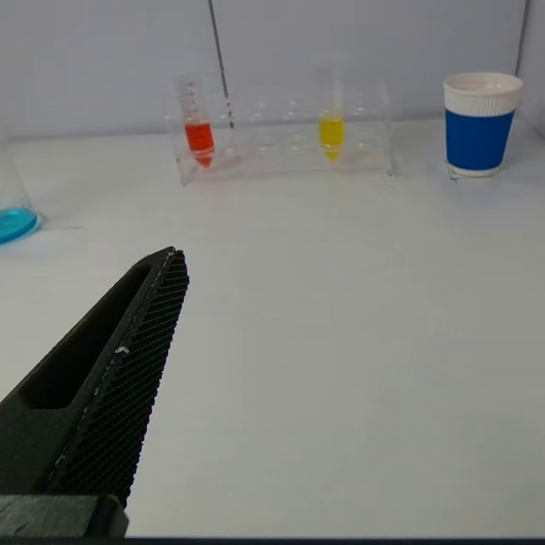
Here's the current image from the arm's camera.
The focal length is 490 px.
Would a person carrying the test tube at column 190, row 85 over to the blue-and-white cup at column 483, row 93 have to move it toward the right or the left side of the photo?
Right
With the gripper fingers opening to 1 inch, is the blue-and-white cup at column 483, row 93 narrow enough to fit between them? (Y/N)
N
